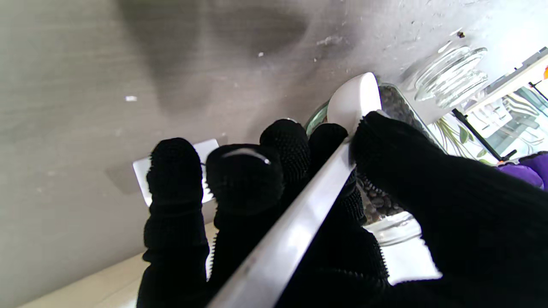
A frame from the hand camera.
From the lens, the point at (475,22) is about 10 in away.
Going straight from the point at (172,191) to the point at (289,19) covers 4 in.
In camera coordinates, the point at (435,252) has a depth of 2 in.
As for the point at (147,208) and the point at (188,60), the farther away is the point at (147,208).
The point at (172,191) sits 4 in from the camera.
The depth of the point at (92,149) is 5 in.
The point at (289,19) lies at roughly 5 in from the camera.
